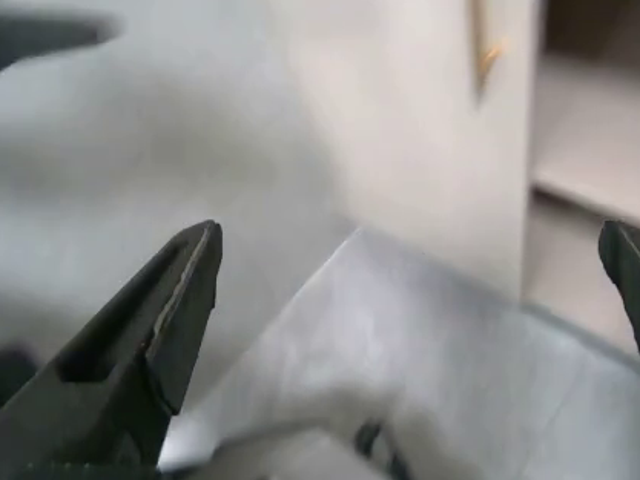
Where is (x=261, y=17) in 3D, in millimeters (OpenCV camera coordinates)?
(-79, -313, 725)

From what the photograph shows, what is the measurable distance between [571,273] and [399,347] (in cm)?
35.0

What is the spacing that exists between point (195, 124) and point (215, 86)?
0.201 feet

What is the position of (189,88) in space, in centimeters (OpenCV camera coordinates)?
(-17.5, -20.7, 71.4)

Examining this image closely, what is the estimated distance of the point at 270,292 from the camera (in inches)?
40.05

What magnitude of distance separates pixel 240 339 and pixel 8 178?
52.1 centimetres

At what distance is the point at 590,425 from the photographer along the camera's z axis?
2.517ft

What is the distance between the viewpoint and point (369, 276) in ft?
3.542

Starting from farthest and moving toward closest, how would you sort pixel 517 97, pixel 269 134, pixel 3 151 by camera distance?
pixel 269 134, pixel 3 151, pixel 517 97

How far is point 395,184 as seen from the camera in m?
0.745

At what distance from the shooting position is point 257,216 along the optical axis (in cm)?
90.1

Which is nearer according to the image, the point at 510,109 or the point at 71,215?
the point at 510,109

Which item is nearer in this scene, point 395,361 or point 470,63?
point 470,63

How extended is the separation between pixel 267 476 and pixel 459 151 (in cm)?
51.0

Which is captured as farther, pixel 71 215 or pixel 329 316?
pixel 329 316

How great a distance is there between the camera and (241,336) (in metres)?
1.021

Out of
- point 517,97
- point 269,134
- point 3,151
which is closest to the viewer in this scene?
point 517,97

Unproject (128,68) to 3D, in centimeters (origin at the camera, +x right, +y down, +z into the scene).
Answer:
(-23.3, -21.2, 65.2)

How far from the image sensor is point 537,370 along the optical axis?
84.4 cm

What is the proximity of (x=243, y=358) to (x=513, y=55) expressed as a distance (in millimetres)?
875

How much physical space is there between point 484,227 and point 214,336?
556mm

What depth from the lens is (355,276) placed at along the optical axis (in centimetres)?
109.4

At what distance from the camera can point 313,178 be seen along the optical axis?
0.931 m
